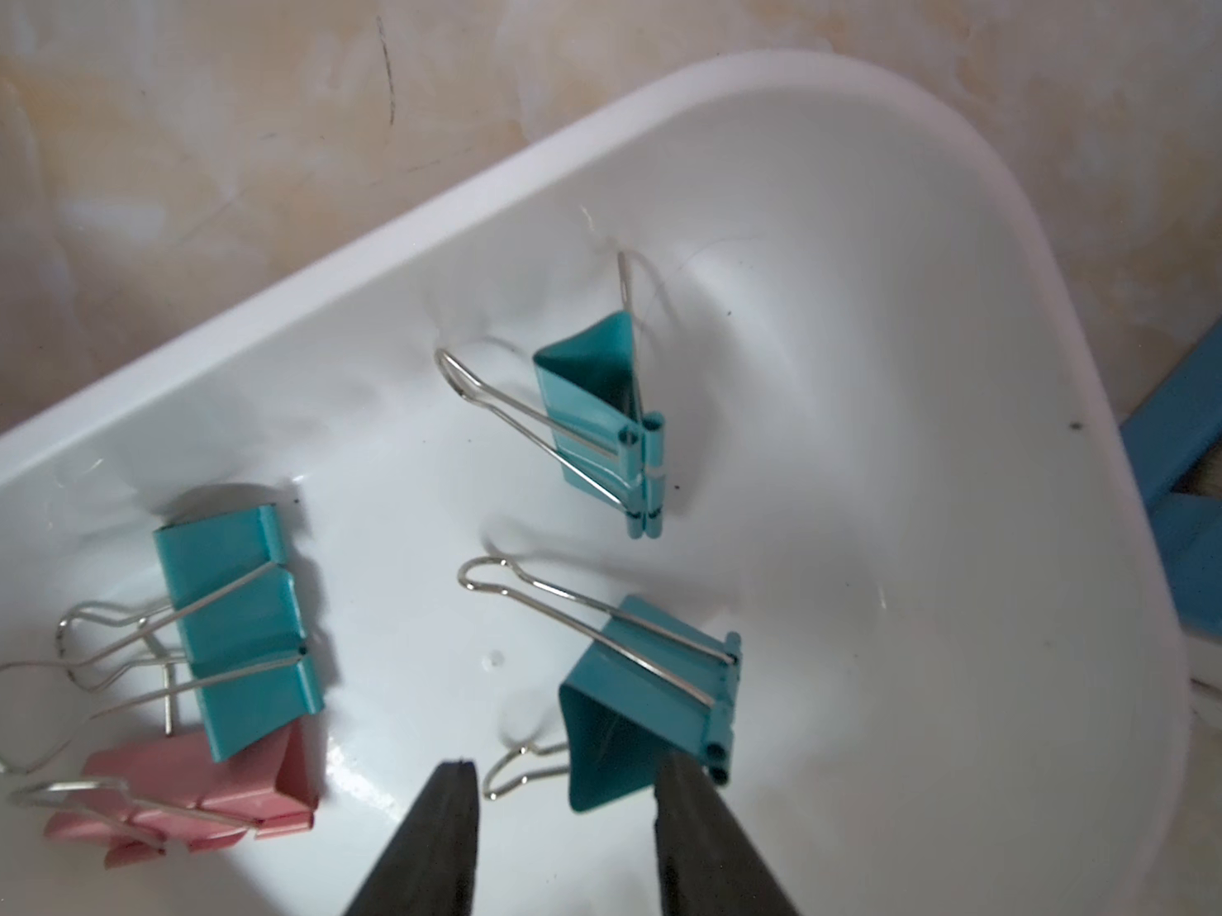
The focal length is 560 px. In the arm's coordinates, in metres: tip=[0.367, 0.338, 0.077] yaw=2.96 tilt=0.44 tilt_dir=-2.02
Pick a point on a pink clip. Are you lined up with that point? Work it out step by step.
Pink clip: at (154, 786)
Where the gripper would land: (535, 674)
Gap right in the image ≈ -0.093 m
Gap up in the image ≈ -0.019 m
Image right, in the arm's axes = (cos(yaw), sin(yaw)) = (cos(2.96), sin(2.96)) = (-0.984, 0.181)
Image up, in the arm's axes = (-sin(yaw), cos(yaw)) = (-0.181, -0.984)
Move = gap right × image right + gap up × image up = -0.093 × (-0.984, 0.181) + (-0.019) × (-0.181, -0.984) = (0.095, 0.002) m
Target = tip + move = (0.367, 0.338) + (0.095, 0.002) = (0.462, 0.340) m
Distance to move = √(0.095² + 0.002²) = 0.095 m
Lined up (within 0.02 m)? 0.095 ≥ 0.02, so no
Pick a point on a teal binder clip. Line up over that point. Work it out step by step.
Teal binder clip: at (650, 683)
Where the gripper would land: (535, 674)
Gap right in the image ≈ 0.021 m
Gap up in the image ≈ 0.012 m
Image right, in the arm's axes = (cos(yaw), sin(yaw)) = (cos(2.96), sin(2.96)) = (-0.984, 0.181)
Image up, in the arm's axes = (-sin(yaw), cos(yaw)) = (-0.181, -0.984)
Move = gap right × image right + gap up × image up = 0.021 × (-0.984, 0.181) + 0.012 × (-0.181, -0.984) = (-0.023, -0.008) m
Target = tip + move = (0.367, 0.338) + (-0.023, -0.008) = (0.344, 0.330) m
Distance to move = √((-0.023)² + (-0.008)²) = 0.024 m
Lined up before the move (within 0.02 m)? 0.024 ≥ 0.02, so no
